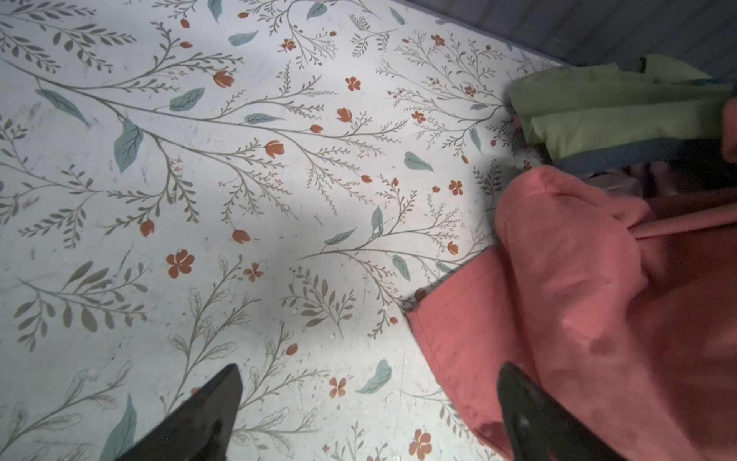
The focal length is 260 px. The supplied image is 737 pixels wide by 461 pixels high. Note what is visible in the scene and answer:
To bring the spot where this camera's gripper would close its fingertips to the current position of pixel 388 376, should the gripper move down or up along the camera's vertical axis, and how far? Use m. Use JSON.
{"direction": "down", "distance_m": 0.046}

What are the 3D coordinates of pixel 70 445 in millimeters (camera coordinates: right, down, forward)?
(-152, 102, 131)

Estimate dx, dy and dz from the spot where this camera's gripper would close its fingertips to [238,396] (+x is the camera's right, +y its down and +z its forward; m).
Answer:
(-0.047, 0.006, 0.000)

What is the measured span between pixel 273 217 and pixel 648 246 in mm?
285

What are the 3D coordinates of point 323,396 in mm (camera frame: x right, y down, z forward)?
(-29, 102, 170)

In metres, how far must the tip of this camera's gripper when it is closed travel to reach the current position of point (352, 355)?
0.094

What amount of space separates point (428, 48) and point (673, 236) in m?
0.287

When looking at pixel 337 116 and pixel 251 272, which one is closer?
pixel 251 272

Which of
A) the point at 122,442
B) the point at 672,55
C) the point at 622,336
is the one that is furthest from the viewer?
the point at 672,55

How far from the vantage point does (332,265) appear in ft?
0.650

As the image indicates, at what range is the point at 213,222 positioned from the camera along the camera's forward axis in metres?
0.183

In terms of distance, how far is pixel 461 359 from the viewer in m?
0.201

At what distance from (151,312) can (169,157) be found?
0.102m

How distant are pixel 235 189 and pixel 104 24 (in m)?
0.167

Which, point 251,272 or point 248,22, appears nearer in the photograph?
point 251,272

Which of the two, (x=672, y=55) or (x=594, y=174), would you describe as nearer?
(x=594, y=174)

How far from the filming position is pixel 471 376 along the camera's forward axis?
19.9 centimetres

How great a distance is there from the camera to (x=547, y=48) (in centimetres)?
41.7

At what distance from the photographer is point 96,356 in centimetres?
14.4

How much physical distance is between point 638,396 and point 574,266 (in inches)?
3.10

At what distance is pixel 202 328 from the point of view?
0.162m

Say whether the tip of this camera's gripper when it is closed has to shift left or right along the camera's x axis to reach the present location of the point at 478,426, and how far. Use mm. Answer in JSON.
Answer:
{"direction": "right", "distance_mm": 81}

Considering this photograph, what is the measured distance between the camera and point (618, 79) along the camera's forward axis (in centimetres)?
26.3

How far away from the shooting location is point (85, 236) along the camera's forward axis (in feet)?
0.524

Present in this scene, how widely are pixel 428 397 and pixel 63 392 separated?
21.4cm

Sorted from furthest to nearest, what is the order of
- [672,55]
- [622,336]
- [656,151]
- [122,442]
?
[672,55] → [656,151] → [622,336] → [122,442]

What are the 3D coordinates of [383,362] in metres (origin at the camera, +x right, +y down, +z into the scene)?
(0.011, 0.089, 0.186)
